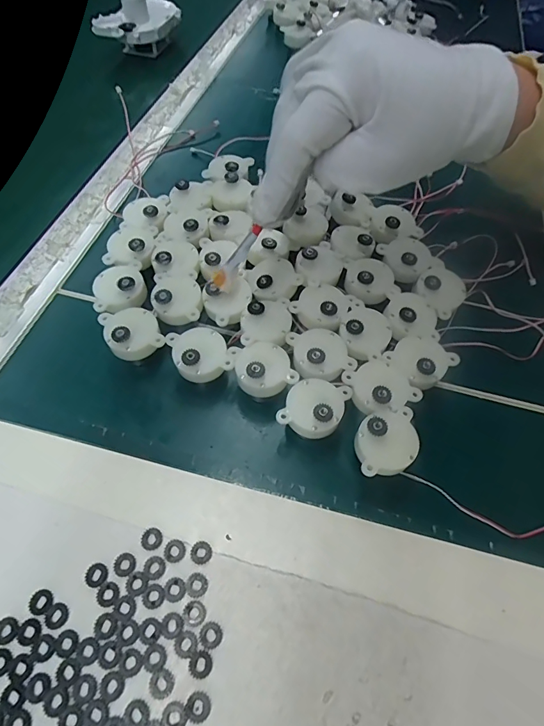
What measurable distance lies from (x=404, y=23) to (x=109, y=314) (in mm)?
515

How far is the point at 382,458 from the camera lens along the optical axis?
0.22 meters

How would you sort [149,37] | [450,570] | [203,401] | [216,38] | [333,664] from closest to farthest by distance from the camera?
1. [333,664]
2. [450,570]
3. [203,401]
4. [149,37]
5. [216,38]

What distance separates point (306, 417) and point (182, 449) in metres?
0.08

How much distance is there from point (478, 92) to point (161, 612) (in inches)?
11.45

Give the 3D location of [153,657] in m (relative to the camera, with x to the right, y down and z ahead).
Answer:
(-0.053, 0.133, 0.193)

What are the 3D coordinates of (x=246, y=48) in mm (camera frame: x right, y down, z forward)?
(-31, -392, 511)

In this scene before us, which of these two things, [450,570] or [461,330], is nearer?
[450,570]

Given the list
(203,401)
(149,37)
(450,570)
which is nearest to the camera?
(450,570)

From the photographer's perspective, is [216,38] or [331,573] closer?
[331,573]

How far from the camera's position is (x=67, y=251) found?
32.1cm

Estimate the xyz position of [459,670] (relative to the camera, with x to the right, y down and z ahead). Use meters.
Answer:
(0.086, 0.140, 0.194)

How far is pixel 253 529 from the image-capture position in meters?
0.22

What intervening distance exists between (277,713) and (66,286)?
0.932 ft

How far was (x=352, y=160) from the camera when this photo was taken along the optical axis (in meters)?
0.20

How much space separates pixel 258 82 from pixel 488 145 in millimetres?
348

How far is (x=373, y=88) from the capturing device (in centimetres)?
18.2

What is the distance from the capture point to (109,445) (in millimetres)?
245

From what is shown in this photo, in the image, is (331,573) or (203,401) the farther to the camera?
(203,401)

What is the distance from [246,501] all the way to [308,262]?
0.518ft

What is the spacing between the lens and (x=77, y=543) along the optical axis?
0.710ft

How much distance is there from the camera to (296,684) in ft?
0.62

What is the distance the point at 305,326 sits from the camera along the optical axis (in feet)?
0.87
